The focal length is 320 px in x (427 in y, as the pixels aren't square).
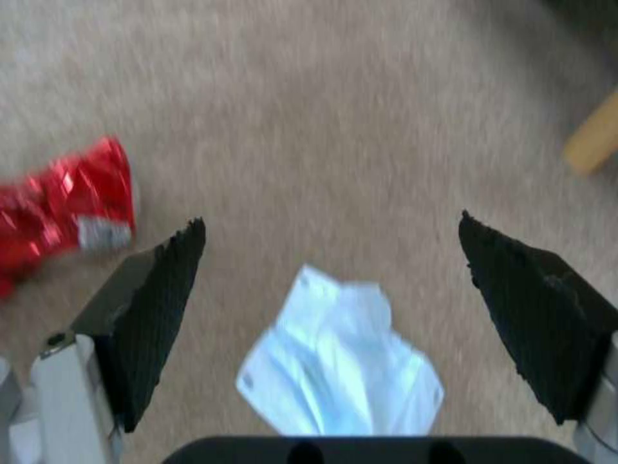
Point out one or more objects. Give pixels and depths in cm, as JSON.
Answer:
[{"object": "pale blue face mask", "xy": [342, 368], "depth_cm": 20.2}]

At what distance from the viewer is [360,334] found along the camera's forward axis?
0.21 metres

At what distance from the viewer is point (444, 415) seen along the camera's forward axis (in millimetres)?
220

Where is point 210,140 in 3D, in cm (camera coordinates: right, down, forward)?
(-9.2, -6.6, 29.6)

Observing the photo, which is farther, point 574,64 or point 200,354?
point 574,64

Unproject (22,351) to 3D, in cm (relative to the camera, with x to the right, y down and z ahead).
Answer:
(-18.6, 5.8, 20.6)

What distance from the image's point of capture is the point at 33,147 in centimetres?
26.9

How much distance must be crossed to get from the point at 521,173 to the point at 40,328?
43.2 centimetres

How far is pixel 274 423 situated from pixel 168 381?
0.243 feet

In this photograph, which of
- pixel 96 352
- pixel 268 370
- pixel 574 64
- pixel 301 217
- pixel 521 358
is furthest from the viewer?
pixel 574 64

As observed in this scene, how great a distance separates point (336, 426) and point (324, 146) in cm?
19.3

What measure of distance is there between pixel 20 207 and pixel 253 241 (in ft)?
0.49

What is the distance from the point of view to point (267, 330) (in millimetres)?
228

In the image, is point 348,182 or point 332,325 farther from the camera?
point 348,182

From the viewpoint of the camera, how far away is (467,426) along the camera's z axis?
0.719 ft

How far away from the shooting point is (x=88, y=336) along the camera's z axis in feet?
0.22

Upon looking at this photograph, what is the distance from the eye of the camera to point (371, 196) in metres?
0.29

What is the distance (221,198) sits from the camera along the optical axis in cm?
27.2
